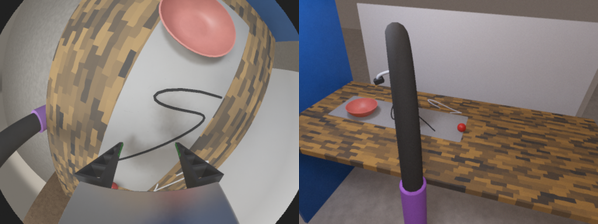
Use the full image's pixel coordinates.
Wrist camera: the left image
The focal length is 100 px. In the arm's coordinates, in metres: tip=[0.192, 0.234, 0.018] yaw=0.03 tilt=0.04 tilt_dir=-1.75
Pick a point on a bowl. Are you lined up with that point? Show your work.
Bowl: at (199, 25)
Spot straight below the gripper: (149, 121)
Error right in the picture ≈ 0.106 m
Error up in the picture ≈ 0.216 m
Picture right, in the arm's axes = (cos(yaw), sin(yaw)) = (cos(0.03), sin(0.03)) = (1.000, 0.030)
Picture up, in the arm's axes = (-sin(yaw), cos(yaw)) = (-0.030, 1.000)
Move = error right × picture right + error up × picture up = 0.106 × (1.000, 0.030) + 0.216 × (-0.030, 1.000) = (0.100, 0.219) m
Target = tip + move = (0.192, 0.234) + (0.100, 0.219) = (0.292, 0.453) m
Distance to move = √(0.100² + 0.219²) = 0.241 m
Lined up (within 0.02 m)? 0.241 ≥ 0.02, so no
